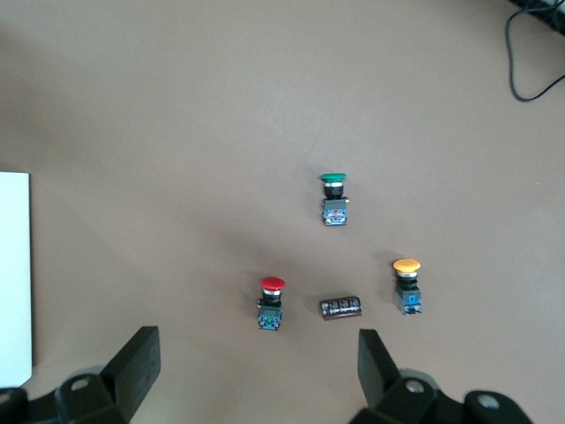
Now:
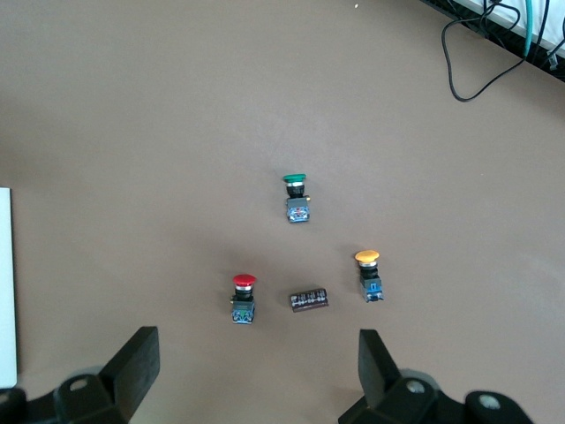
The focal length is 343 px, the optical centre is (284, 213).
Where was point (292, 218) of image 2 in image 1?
[329, 221]
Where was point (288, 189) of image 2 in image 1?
[325, 189]
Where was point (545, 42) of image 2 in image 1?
out of view
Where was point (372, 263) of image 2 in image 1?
[412, 274]
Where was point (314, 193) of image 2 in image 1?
[353, 195]
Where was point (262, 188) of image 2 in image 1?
[297, 186]
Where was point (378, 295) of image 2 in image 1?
[416, 308]
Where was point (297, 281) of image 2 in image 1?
[329, 287]
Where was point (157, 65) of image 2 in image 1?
[190, 48]
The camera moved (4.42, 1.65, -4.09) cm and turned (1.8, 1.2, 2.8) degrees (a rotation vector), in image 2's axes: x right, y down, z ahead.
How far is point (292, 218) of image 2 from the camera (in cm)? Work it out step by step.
Match in image 1: (329, 221)
Lens distortion: small
Corrected for the turn = (329, 221) rotated by (-1.8, -1.2, -2.8) degrees = (322, 230)
Parallax in x = 322 - 292 = 30 px
Pixels from centre = 322 - 284 = 38 px
Depth = (focal length * move right - pixels from centre * move ahead) / parallax = (343 * 4.42 - 38 * (-4.09)) / 30 = (1516.06 - (-155.42)) / 30 = 1671.48 / 30 = 55.7 cm
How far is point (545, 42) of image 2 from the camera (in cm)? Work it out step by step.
Match in image 1: out of view, so can't triangulate
Estimated depth ≈ 56.4 cm
